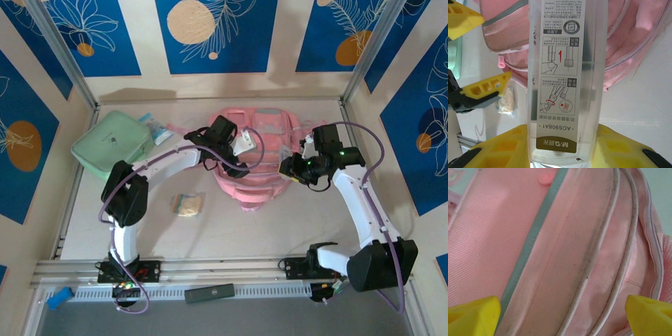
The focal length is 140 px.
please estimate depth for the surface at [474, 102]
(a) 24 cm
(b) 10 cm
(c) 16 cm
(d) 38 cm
(c)
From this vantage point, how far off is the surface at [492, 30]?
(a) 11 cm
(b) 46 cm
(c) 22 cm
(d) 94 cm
(c)
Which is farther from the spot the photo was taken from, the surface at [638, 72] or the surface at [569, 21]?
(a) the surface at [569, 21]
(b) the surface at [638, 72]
(b)
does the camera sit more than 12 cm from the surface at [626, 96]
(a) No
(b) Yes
(b)
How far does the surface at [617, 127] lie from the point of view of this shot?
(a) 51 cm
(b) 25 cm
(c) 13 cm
(b)
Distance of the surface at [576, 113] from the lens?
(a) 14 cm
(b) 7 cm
(b)
